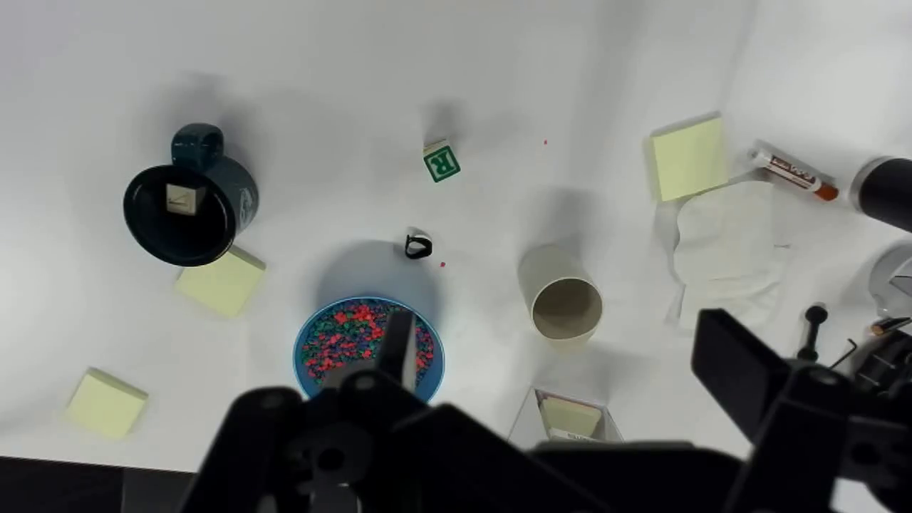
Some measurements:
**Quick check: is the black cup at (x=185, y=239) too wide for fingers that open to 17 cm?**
No

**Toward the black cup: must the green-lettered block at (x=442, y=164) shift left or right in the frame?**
left

